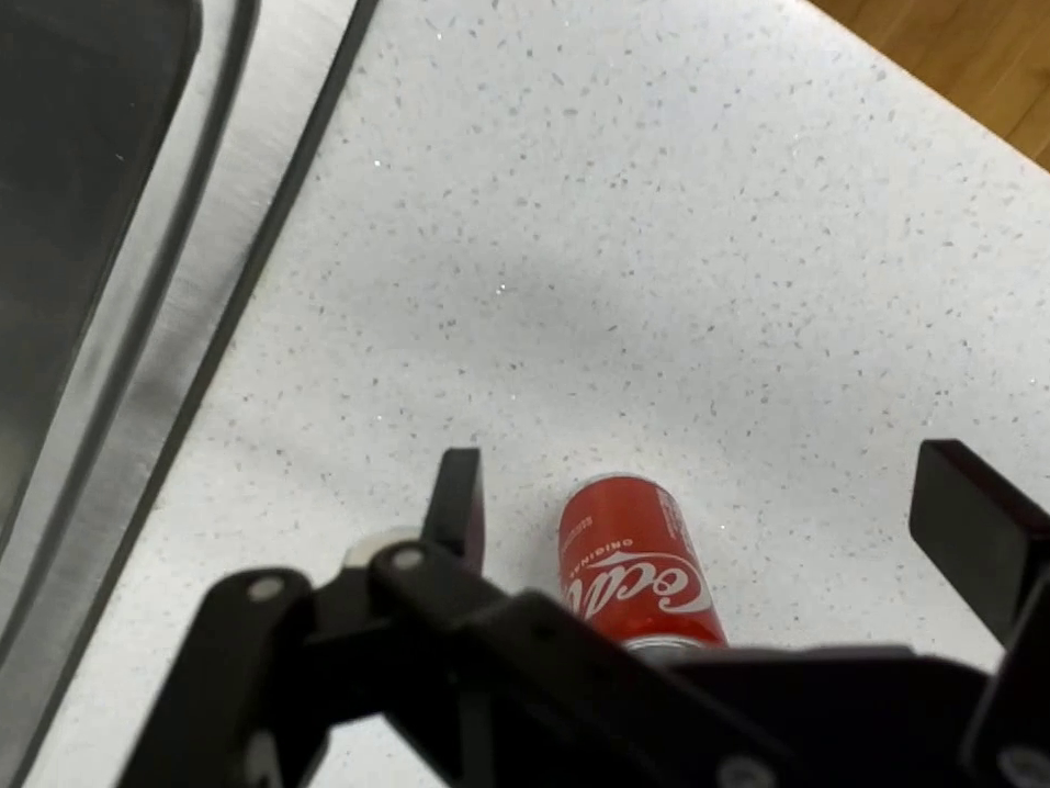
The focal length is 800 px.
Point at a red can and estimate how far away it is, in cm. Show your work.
Pixel: (634, 586)
Endpoints: (564, 592), (694, 550)
Apparent size = sqrt((694 - 564)^2 + (592 - 550)^2) = 137 px
Actual size: about 5.0 cm
Depth = focal length * actual size / apparent size = 800 * 5.0 / 137 = 29.2 cm
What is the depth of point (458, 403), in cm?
33.7
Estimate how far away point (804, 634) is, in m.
0.394
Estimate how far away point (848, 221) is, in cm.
32.2
